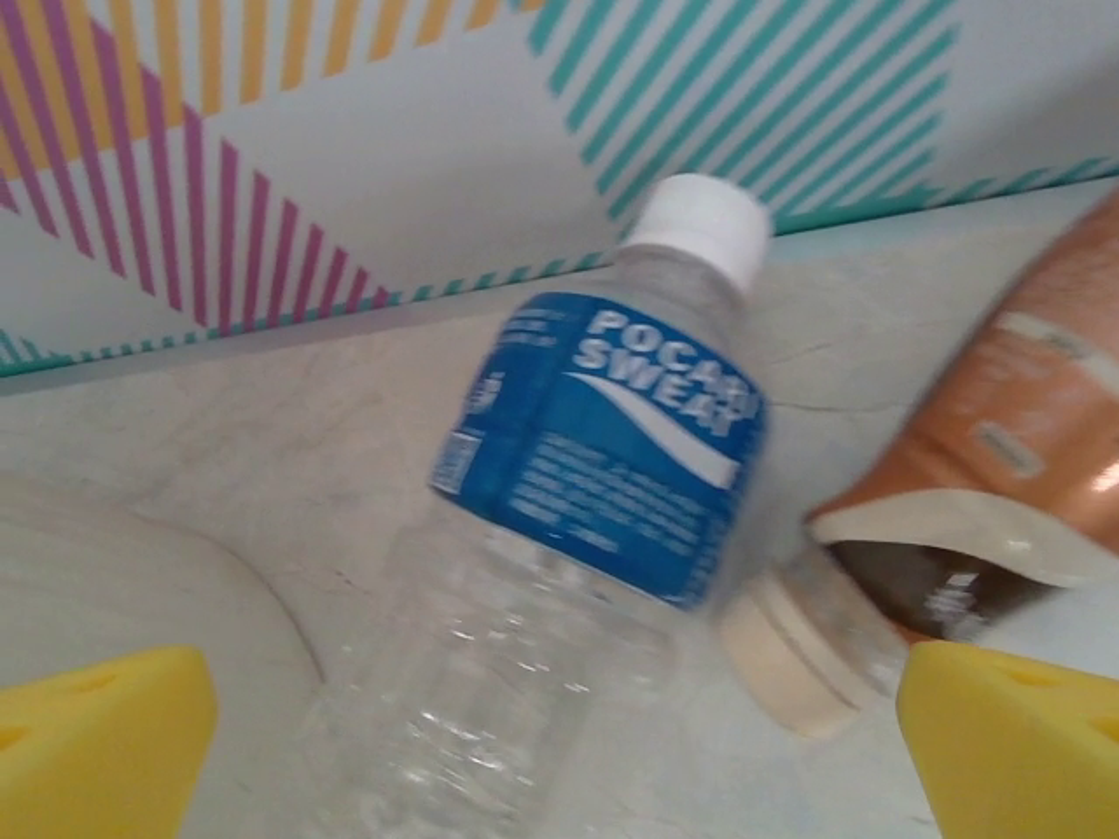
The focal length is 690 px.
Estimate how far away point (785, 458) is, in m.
0.17
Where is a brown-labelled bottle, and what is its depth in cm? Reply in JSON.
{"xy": [979, 472], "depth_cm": 11.7}
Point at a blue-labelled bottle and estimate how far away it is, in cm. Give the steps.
Location: (595, 455)
Edge pixels: (434, 470), (703, 597)
Span in the image = √((703 − 434)² + (597 − 470)²) = 297 px
Physical span ≈ 5.8 cm
Distance = focal length × physical span ÷ span in the image = 690 × 5.8 ÷ 297 = 13.5 cm
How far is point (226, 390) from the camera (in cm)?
24.8
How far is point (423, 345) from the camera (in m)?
0.22
